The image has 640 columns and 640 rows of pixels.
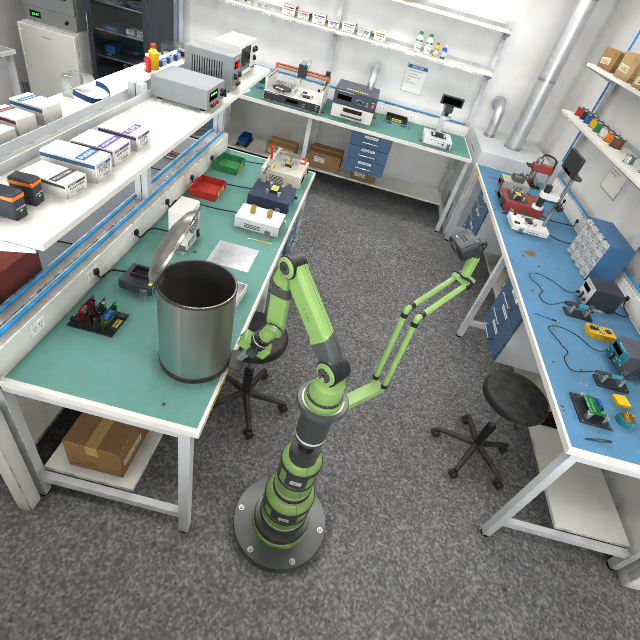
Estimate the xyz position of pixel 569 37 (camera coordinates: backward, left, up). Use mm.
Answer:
(-3544, -2051, 2322)

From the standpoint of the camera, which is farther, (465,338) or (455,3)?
(455,3)

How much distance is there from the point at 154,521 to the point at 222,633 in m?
0.528

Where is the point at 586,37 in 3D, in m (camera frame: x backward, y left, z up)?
(-3.887, -2.402, 2.546)

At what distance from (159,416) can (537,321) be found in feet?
6.136

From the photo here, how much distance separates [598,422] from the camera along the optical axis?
5.752 ft

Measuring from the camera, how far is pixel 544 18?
151.55 inches

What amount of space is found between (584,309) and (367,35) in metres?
3.188

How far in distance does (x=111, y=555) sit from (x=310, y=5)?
4612mm

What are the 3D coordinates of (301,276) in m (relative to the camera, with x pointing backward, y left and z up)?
(-1.210, 0.052, 0.122)

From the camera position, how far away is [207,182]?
2563 mm

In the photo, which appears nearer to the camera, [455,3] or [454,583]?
[454,583]

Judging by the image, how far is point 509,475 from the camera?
8.064 feet

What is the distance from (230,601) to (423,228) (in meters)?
3.790

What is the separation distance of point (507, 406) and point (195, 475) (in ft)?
5.028

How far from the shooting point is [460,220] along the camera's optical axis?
439.9 centimetres

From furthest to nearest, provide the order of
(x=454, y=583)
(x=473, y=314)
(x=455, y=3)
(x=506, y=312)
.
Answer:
(x=455, y=3)
(x=473, y=314)
(x=506, y=312)
(x=454, y=583)

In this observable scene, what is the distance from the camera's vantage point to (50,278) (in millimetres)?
1567

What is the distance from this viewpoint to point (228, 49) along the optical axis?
2091 millimetres

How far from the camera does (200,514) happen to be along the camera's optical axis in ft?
6.373

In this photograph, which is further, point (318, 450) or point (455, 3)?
point (455, 3)

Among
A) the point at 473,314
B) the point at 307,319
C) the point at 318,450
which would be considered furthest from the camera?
the point at 473,314

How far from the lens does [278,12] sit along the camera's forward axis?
397.2 cm
